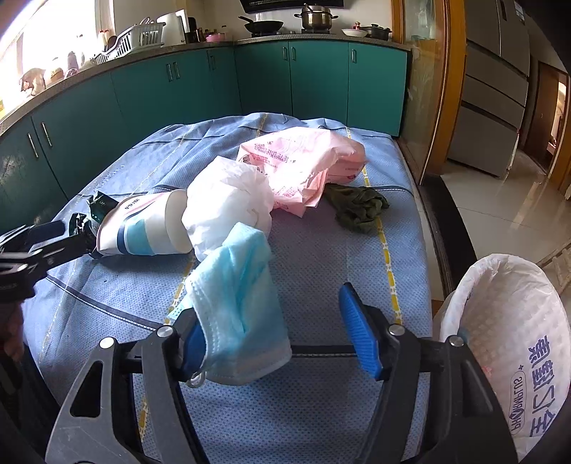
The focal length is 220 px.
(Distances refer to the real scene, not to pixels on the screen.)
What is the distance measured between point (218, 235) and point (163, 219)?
0.161ft

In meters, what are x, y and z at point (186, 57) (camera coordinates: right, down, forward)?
(-0.515, -0.927, 0.808)

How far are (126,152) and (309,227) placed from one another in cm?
43.8

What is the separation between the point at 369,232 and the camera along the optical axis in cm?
17.8

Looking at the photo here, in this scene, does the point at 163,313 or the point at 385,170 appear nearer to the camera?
the point at 163,313

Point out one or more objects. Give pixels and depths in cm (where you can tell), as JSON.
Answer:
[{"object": "white bin bag", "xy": [514, 342]}, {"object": "cup", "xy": [142, 228], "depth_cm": 13.7}, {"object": "pink bag", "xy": [296, 157], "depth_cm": 18.6}]

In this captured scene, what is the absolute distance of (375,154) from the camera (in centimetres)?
27.0

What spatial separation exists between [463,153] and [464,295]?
5.497ft

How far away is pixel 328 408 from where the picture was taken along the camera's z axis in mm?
89

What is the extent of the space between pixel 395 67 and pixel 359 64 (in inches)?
9.99

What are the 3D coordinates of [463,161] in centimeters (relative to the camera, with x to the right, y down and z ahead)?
(136.2, -52.8, 118.1)

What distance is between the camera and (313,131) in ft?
0.55

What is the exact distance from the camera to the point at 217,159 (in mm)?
152

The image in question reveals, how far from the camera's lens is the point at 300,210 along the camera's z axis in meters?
0.18

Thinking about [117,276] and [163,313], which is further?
[117,276]

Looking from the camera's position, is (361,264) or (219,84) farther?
(219,84)

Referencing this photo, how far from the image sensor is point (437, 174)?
42.92 inches

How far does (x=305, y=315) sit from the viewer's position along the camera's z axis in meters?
0.13
